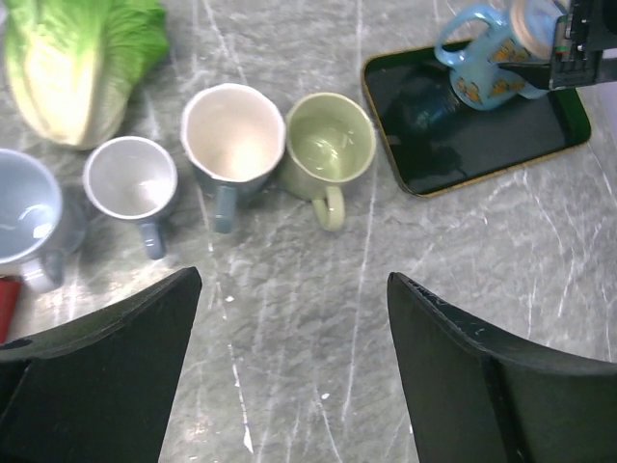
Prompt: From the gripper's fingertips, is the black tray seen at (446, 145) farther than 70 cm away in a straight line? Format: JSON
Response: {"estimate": false}

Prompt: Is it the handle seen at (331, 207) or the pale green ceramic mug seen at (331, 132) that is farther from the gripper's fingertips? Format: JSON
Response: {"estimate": "pale green ceramic mug"}

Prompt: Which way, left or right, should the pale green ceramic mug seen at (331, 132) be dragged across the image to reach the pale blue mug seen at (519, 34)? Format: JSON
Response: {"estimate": "right"}

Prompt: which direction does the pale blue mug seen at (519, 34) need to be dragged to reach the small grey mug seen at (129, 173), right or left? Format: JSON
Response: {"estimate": "left"}

